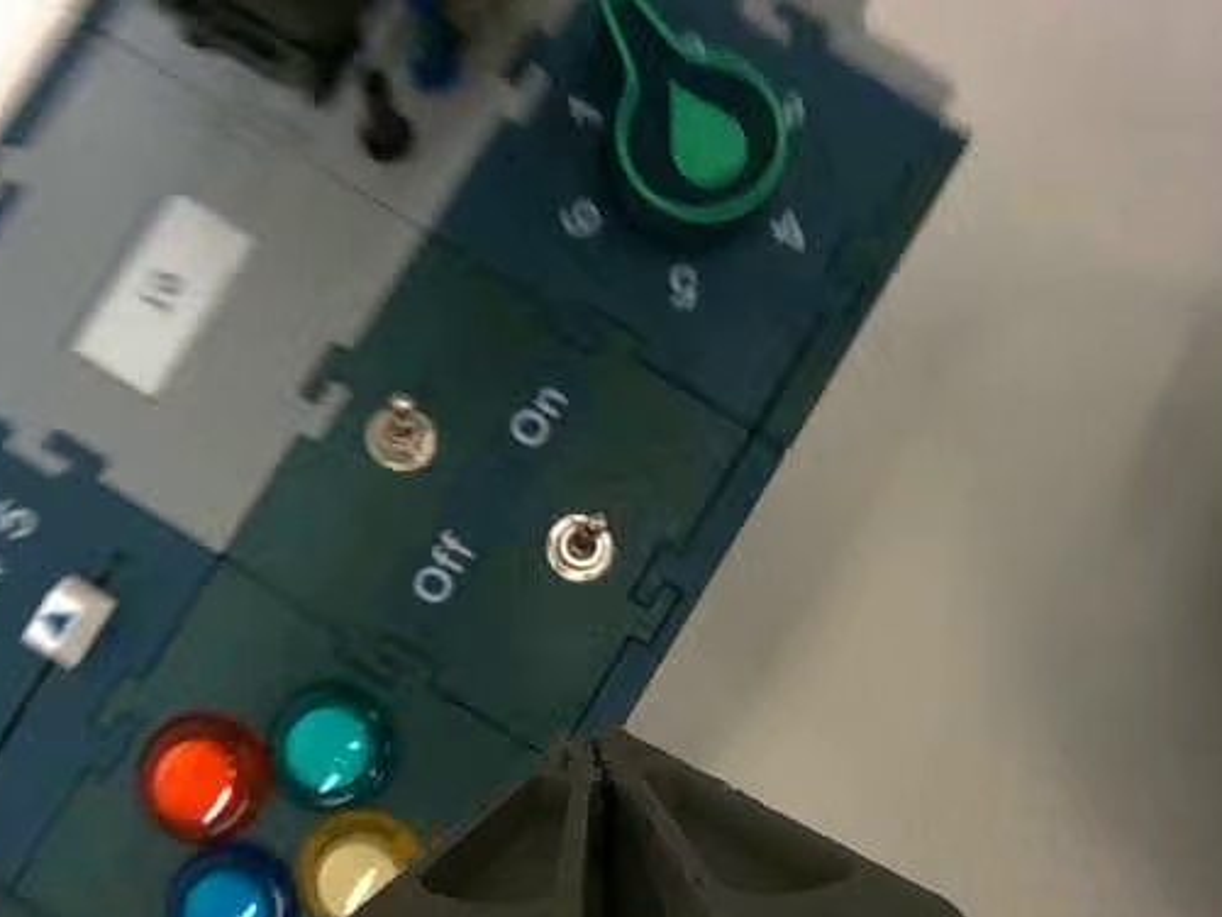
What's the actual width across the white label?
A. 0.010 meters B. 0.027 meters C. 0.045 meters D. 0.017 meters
B
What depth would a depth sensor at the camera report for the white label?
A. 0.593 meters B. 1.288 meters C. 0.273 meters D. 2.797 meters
C
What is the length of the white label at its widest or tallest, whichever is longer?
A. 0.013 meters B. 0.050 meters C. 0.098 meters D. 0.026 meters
B
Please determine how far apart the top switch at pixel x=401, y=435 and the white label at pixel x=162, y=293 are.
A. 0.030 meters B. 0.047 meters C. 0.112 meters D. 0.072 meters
D
